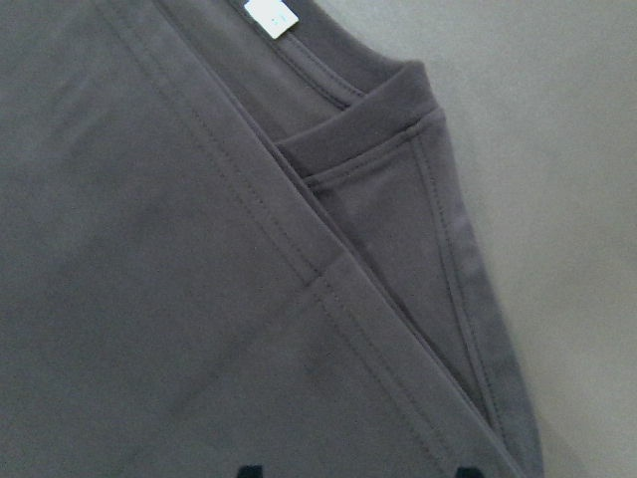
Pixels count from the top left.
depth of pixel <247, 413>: 0.174 m
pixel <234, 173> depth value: 0.176 m
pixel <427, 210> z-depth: 0.165 m
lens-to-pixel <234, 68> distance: 0.177 m
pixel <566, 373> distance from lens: 0.157 m
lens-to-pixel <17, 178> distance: 0.195 m
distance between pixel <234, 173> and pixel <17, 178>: 0.097 m
